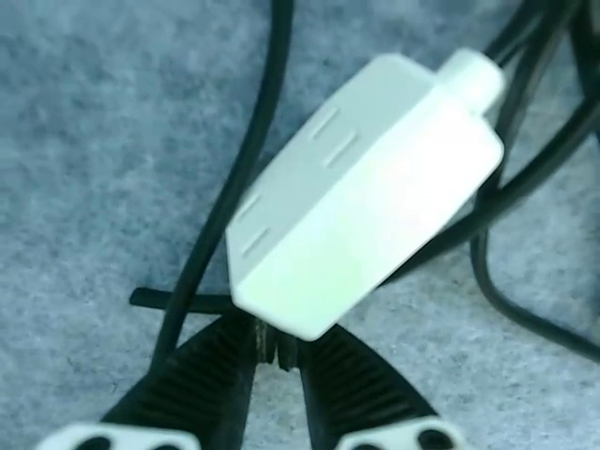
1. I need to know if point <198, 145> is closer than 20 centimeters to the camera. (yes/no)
Yes.
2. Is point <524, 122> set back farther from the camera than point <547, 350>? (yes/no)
No.
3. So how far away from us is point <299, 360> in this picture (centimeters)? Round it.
The photo places point <299, 360> at a depth of 11 centimeters.
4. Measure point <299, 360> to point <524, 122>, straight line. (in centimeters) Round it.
Measured point to point, point <299, 360> and point <524, 122> are 8 centimeters apart.
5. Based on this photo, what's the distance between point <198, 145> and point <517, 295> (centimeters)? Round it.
Point <198, 145> and point <517, 295> sit about 9 centimeters from each other.
